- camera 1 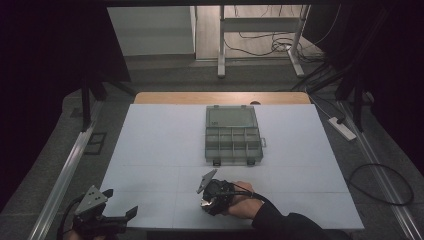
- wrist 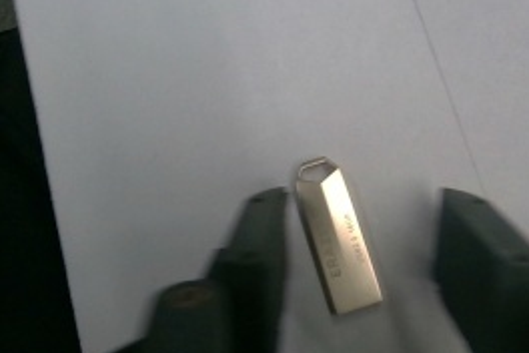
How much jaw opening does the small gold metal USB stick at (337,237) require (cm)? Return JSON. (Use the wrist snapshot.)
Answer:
{"result_cm": 1.3}
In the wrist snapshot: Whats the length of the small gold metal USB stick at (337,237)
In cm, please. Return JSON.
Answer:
{"result_cm": 3.9}
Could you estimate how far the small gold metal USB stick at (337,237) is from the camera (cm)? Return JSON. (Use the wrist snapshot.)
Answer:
{"result_cm": 10.9}
